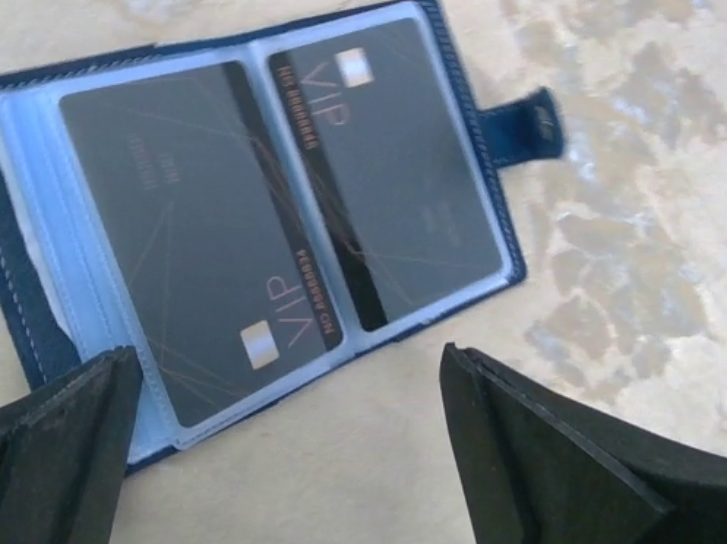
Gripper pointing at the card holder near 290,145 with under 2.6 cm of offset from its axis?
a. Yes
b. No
a. Yes

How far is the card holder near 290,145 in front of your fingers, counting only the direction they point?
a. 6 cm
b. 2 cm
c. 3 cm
a. 6 cm

